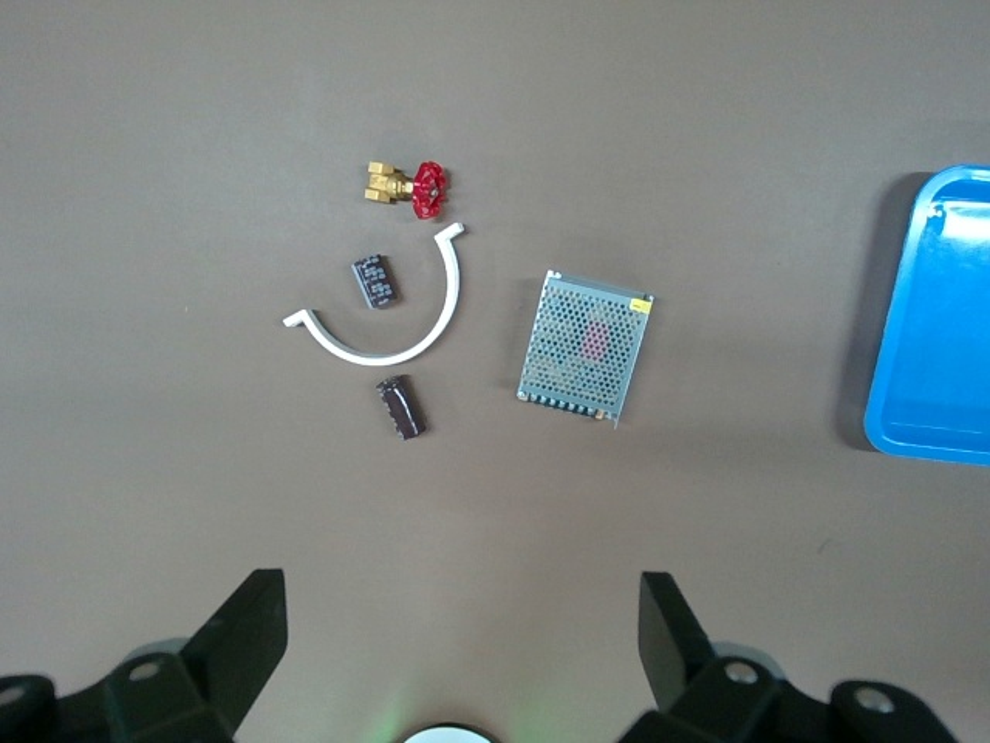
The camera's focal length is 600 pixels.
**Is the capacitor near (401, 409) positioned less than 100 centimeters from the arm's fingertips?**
Yes.

